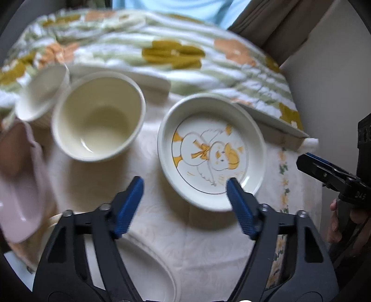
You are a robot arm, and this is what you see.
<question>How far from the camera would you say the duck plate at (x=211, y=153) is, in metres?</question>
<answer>0.217 metres</answer>
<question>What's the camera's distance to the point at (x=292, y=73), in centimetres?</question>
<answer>85.6 centimetres</answer>
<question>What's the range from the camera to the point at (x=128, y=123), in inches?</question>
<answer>7.0 inches</answer>
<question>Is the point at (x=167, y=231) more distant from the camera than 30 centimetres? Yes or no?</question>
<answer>No</answer>
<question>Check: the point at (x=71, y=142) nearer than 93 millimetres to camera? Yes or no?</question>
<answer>No</answer>
